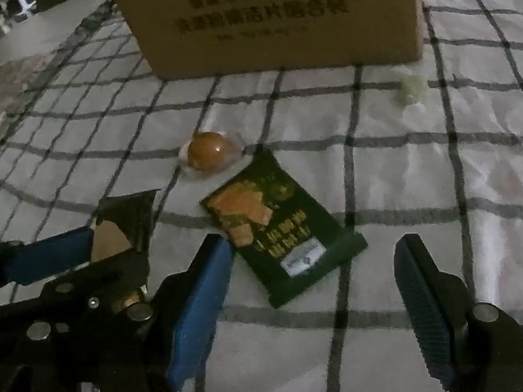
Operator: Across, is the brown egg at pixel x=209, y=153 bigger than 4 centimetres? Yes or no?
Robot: No
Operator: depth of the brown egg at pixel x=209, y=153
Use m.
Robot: The distance from the camera to the brown egg at pixel x=209, y=153 is 0.227 metres.
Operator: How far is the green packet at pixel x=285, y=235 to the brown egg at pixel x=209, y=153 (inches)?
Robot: The estimated distance from the brown egg at pixel x=209, y=153 to the green packet at pixel x=285, y=235 is 3.3 inches.
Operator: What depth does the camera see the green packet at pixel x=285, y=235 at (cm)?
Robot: Along the camera's viewing axis, the green packet at pixel x=285, y=235 is 17.3 centimetres out.
